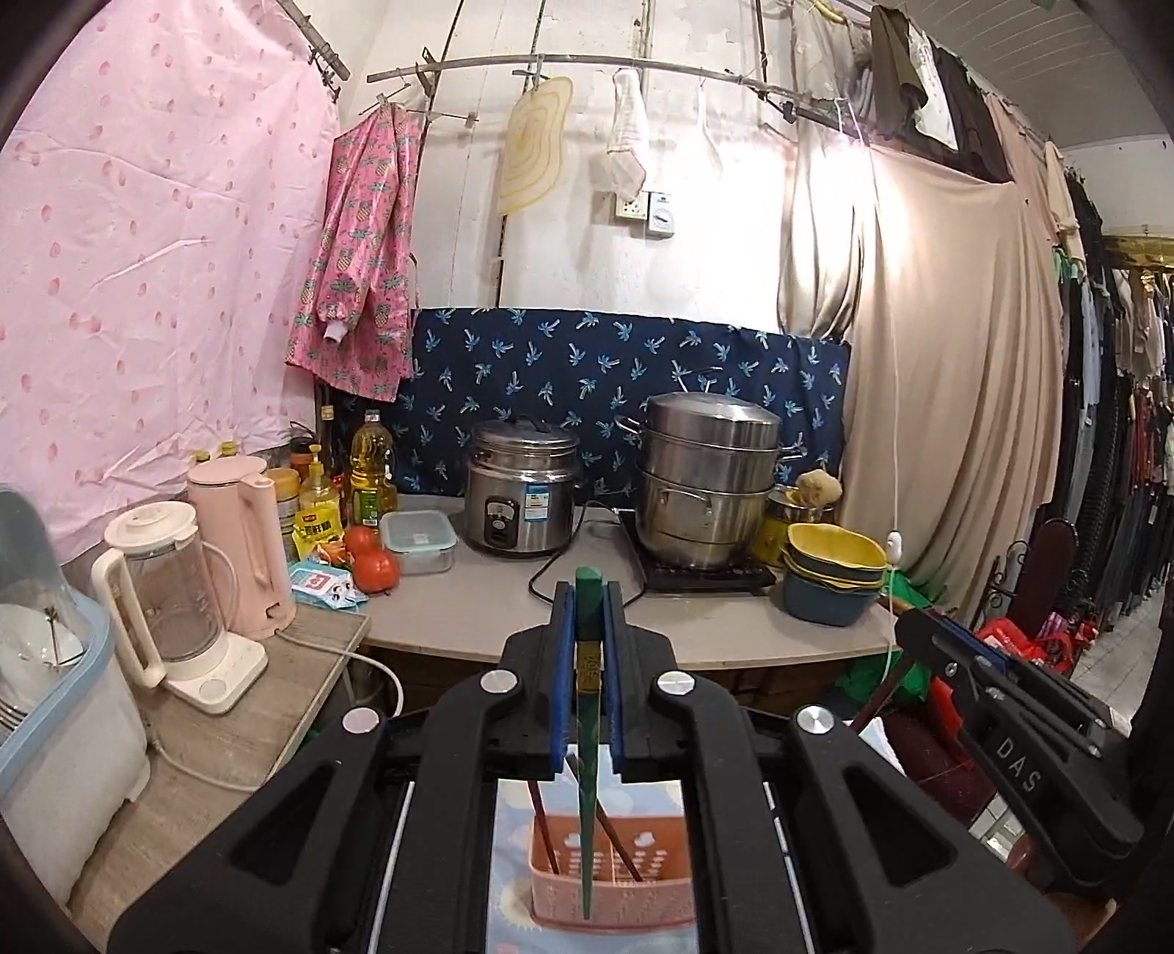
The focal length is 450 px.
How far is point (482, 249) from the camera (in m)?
1.109
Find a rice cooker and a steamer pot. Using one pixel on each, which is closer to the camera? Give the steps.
Rice cooker: at (523, 489), depth ≈ 88.3 cm
Steamer pot: at (713, 481), depth ≈ 80.2 cm
Compare the depths: 80.2 < 88.3
Closer to the camera: steamer pot
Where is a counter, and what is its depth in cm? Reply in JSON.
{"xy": [705, 624], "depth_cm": 76.4}
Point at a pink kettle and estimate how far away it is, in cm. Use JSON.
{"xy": [239, 547], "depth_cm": 46.0}
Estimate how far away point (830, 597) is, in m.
0.737
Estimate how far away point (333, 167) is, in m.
0.813
